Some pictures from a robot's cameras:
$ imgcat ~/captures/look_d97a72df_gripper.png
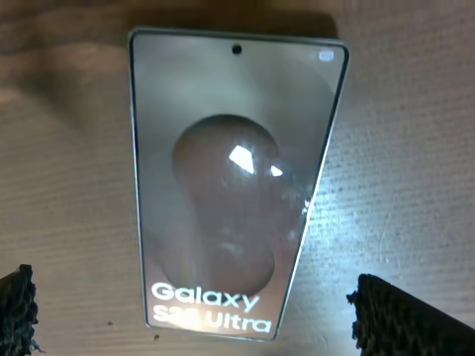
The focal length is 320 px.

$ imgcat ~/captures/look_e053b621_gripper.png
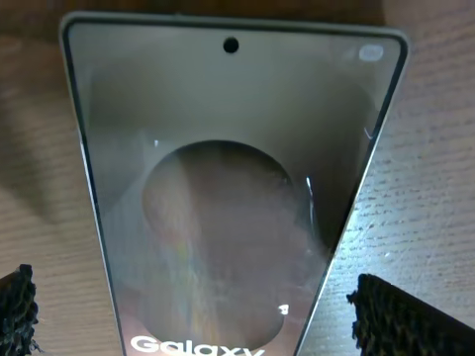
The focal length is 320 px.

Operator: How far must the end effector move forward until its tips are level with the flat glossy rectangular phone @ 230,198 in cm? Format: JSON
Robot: {"answer_cm": 1.3}
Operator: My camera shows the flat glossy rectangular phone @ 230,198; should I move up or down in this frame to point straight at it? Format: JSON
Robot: {"answer": "up"}
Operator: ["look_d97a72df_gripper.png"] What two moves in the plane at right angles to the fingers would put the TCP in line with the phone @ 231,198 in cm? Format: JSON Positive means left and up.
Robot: {"left_cm": -1.3, "up_cm": 0.1}
